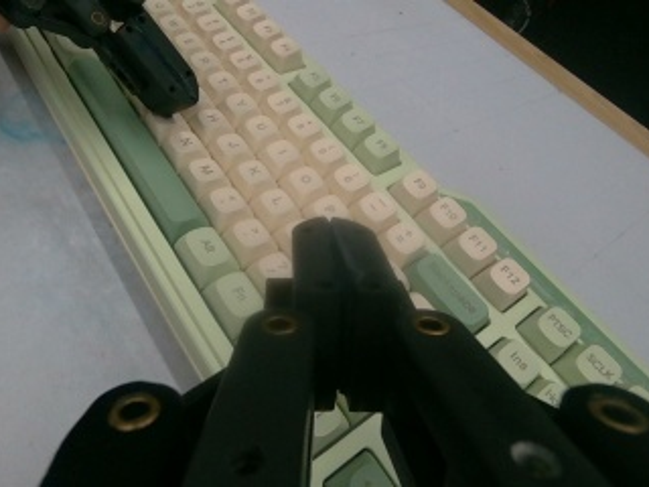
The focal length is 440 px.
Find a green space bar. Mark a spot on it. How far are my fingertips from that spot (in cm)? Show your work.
Where the fingertips would meet: pixel (328, 269), depth ≈ 11.2 cm
Green space bar: pixel (179, 216), depth ≈ 17.6 cm
Forward = object depth − fingertip depth = 17.6 − 11.2 = 6.4 cm
Right of the fingertips ≈ -5.4 cm
Down from the fingertips ≈ -1.7 cm
Total distance = √(forward² + right² + down²) = √(6.4² + (-5.4)² + (-1.7)²) = 8.5 cm
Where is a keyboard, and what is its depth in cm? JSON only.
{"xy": [276, 157], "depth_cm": 20.6}
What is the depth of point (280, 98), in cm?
22.7
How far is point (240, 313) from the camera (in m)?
0.157
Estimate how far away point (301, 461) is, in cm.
4.9
